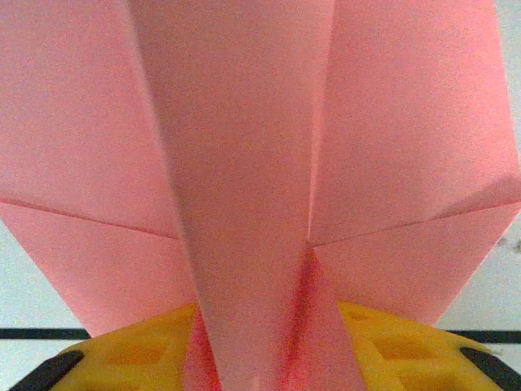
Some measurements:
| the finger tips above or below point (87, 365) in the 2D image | above |
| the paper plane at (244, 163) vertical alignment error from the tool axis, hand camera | up by 4.5 cm |
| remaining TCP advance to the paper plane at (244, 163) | 0.5 cm |
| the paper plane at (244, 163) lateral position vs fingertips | left by 0.6 cm |
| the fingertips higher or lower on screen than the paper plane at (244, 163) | lower |
